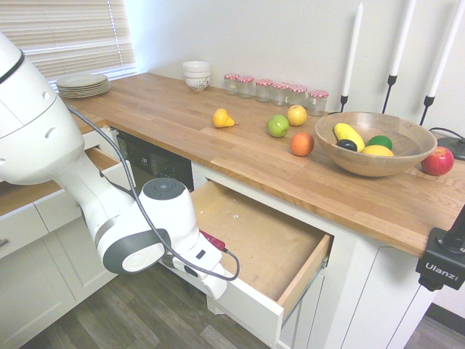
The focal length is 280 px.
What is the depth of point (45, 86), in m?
0.290
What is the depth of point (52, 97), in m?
0.297
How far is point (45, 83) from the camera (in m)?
0.292
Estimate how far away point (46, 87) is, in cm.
29.1
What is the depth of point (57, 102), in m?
0.302
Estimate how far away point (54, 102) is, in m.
0.298
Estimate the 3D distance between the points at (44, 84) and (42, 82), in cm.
0.3
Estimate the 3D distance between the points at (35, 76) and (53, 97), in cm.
2.4
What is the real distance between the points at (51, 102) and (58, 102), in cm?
1.0
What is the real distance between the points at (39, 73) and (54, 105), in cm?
3.5
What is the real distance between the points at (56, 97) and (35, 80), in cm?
2.8
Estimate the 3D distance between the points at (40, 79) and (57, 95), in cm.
2.5
